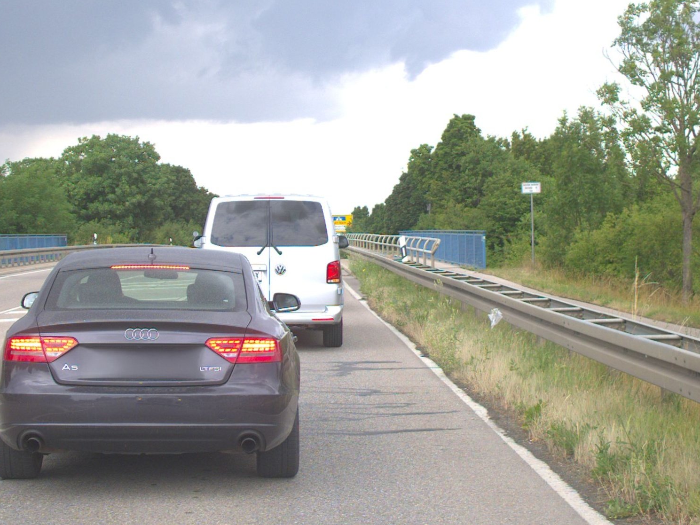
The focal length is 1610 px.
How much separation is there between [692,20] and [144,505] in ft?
77.9

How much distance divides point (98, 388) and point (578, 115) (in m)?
38.4

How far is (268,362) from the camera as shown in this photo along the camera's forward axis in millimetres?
8927

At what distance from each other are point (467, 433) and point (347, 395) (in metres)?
3.07

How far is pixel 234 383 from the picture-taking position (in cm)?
884

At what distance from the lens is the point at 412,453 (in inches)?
438

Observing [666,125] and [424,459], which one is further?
[666,125]

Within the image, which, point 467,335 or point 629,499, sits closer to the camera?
point 629,499

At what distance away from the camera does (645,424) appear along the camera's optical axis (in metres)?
10.8

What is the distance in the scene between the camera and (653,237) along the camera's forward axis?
35298 millimetres

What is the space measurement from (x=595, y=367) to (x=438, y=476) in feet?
16.0

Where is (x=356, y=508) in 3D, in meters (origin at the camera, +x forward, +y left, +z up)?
(9.02, -0.03, -1.37)

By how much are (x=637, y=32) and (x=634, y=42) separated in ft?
0.96

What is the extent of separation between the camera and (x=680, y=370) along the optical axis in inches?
419

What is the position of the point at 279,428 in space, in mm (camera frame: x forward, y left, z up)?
(8934, 389, -918)

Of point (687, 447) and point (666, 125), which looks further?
point (666, 125)

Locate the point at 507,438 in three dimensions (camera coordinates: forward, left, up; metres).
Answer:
(11.97, -1.16, -1.30)

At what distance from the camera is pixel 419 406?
14079mm

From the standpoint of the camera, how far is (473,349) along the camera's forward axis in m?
17.6

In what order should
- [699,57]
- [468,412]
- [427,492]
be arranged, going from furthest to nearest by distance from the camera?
[699,57], [468,412], [427,492]

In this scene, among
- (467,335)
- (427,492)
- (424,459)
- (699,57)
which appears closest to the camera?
(427,492)

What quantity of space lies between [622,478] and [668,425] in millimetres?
1587

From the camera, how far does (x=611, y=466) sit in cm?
918
